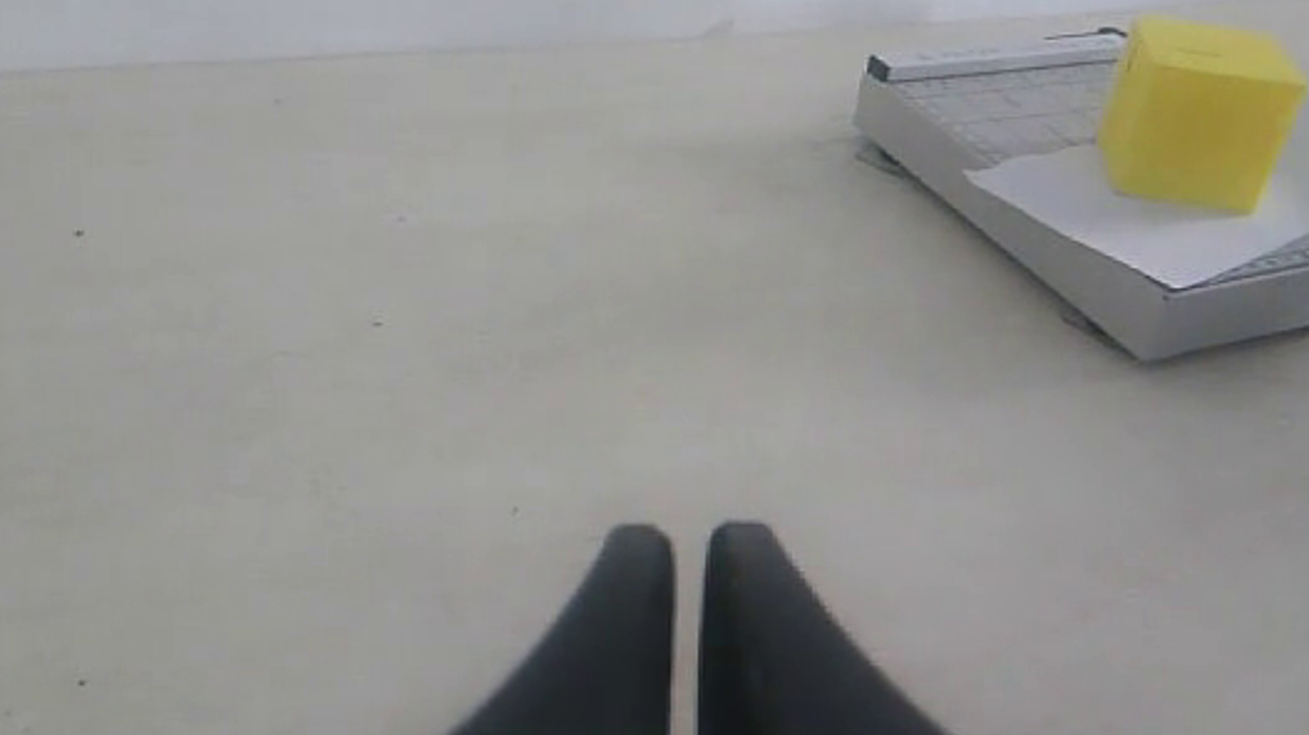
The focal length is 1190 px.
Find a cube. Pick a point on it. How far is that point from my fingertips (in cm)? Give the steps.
Where the fingertips would meet: pixel (685, 612), depth ≈ 12.1 cm
Cube: pixel (1205, 100), depth ≈ 50.0 cm
Forward = object depth - fingertip depth = 50.0 - 12.1 = 37.9 cm
Right of the fingertips ≈ 21.5 cm
Down from the fingertips ≈ -12.5 cm
Straight-line distance = √(forward² + right² + down²) = √(37.9² + 21.5² + (-12.5)²) = 45.3 cm
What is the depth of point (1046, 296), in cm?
51.9
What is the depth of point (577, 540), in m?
0.37
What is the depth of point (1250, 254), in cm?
49.2
